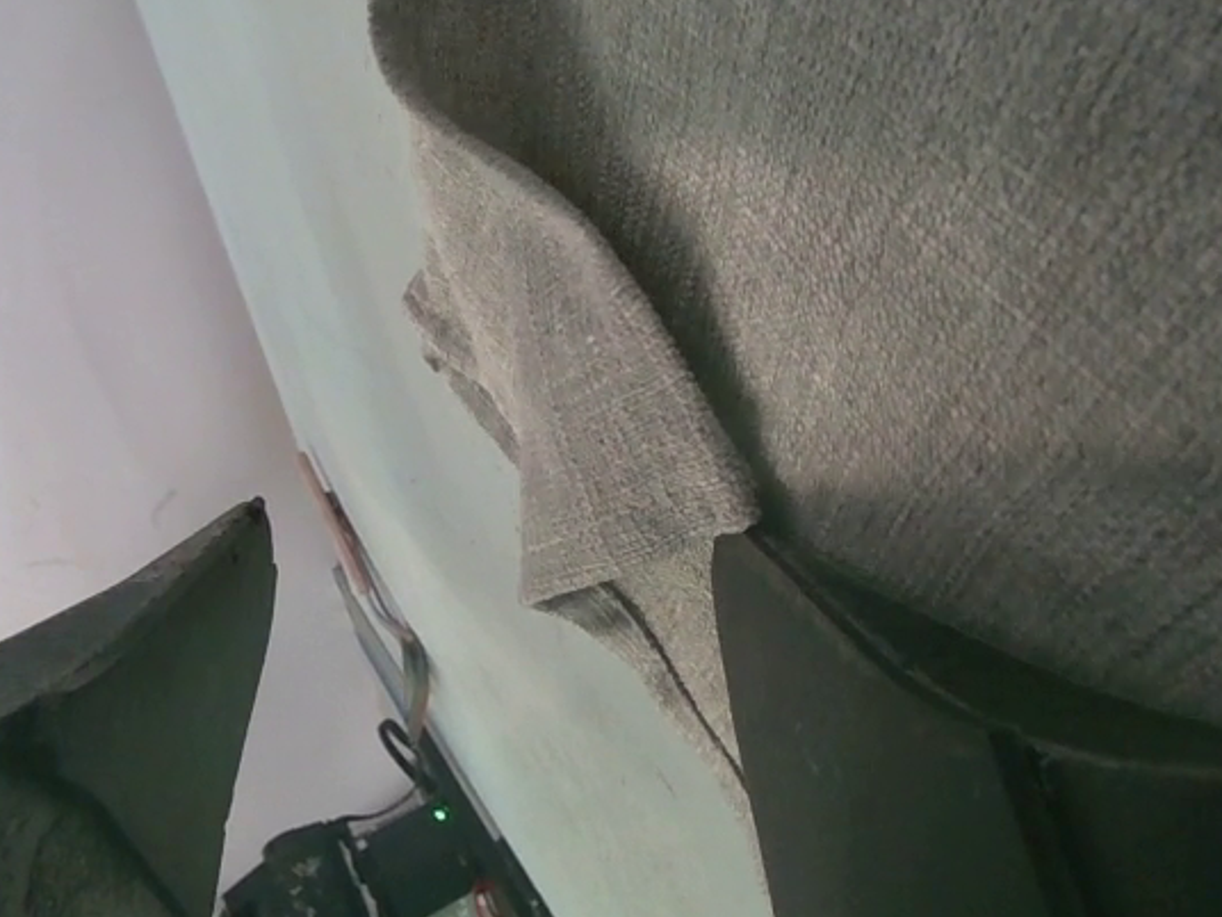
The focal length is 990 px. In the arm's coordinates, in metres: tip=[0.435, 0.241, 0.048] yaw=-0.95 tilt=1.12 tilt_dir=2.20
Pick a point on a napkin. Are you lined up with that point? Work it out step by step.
Napkin: pixel (600, 429)
Where the gripper would land if lowered vertically: (617, 466)
Offset right in the image ~ -0.005 m
Offset up in the image ~ 0.003 m
Image right, in the arm's axes = (cos(yaw), sin(yaw)) = (cos(-0.95), sin(-0.95)) = (0.582, -0.813)
Image up, in the arm's axes = (-sin(yaw), cos(yaw)) = (0.813, 0.582)
Move = offset right * image right + offset up * image up = -0.005 * (0.582, -0.813) + 0.003 * (0.813, 0.582) = (0.000, 0.006) m
Goal = tip + move = (0.435, 0.241) + (0.000, 0.006) = (0.435, 0.247) m
Distance to move = sqrt(0.000**2 + 0.006**2) = 0.006 m
Lined up (within 0.02 m)? 0.006 < 0.02, so yes
